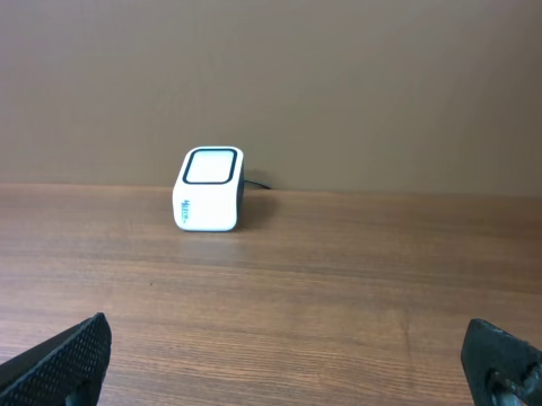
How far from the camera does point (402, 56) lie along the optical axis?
52.1 cm

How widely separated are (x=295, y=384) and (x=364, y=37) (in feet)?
1.508

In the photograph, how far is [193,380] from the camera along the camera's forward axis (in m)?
0.301

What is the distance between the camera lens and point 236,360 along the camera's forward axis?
0.318 meters

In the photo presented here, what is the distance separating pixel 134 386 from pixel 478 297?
33.9cm

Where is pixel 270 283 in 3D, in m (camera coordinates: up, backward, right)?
(-0.090, -0.411, 0.000)

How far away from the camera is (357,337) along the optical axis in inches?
13.10

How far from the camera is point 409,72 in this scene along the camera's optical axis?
20.84 inches

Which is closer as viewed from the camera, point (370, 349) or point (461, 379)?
point (461, 379)

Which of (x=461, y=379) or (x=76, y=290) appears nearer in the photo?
(x=461, y=379)

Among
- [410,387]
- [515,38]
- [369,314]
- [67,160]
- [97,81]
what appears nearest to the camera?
[410,387]

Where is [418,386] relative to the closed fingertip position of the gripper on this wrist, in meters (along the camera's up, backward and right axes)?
(-0.111, -0.189, 0.113)

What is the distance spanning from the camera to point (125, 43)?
0.578 metres

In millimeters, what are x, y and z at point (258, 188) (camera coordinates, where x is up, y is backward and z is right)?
(25, -649, -22)

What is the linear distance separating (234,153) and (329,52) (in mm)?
206

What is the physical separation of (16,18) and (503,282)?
2.570ft

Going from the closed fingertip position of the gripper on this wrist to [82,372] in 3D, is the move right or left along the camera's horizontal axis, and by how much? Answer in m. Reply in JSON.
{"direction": "left", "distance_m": 0.047}

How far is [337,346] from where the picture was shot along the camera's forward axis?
12.78 inches

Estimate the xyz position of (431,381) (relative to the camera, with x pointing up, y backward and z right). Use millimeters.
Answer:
(-144, -287, 130)

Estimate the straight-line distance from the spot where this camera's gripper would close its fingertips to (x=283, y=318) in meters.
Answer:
0.277

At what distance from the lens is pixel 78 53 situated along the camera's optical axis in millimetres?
597

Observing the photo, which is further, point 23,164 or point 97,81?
point 23,164

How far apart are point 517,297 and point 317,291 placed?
0.687ft

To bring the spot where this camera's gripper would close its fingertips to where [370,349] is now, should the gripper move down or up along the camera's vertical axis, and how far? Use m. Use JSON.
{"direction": "down", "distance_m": 0.095}

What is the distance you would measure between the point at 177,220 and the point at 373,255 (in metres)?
0.269

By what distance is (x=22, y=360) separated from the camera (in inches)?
2.78

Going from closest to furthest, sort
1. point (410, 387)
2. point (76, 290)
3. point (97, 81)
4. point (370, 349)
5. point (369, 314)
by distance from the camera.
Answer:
point (410, 387) < point (370, 349) < point (369, 314) < point (76, 290) < point (97, 81)
